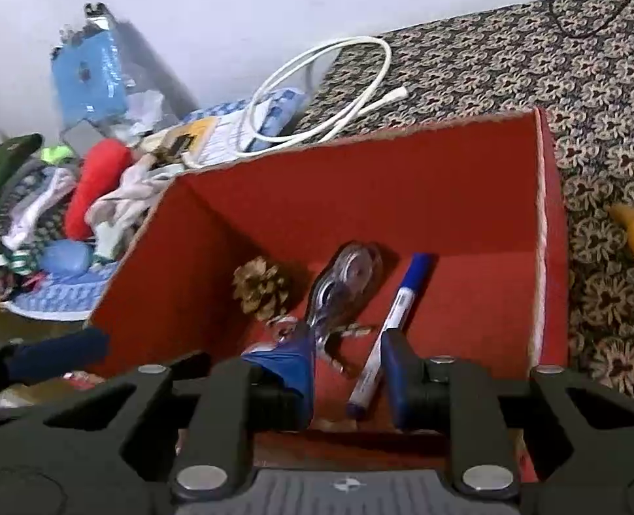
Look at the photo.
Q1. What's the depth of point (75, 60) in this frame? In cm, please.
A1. Roughly 84.1 cm.

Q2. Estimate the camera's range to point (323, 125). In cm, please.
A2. Roughly 55.0 cm.

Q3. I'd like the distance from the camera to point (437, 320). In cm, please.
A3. Roughly 34.1 cm.

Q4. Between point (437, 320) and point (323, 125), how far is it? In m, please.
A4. Roughly 0.299 m.

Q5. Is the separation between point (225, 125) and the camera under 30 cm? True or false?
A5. False.

